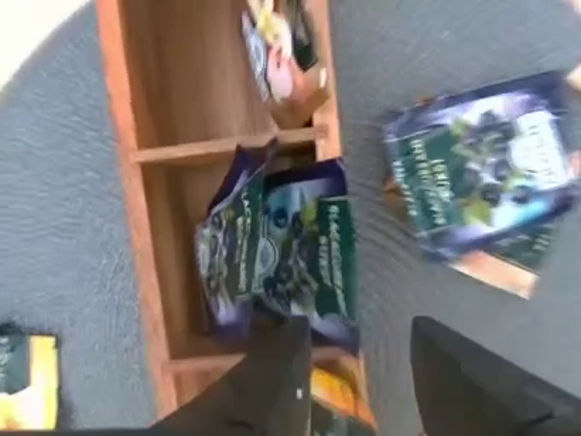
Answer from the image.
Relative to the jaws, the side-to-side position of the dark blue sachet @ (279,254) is 2.6 cm left.
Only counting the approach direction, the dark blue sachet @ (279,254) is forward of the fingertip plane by 6.0 cm.
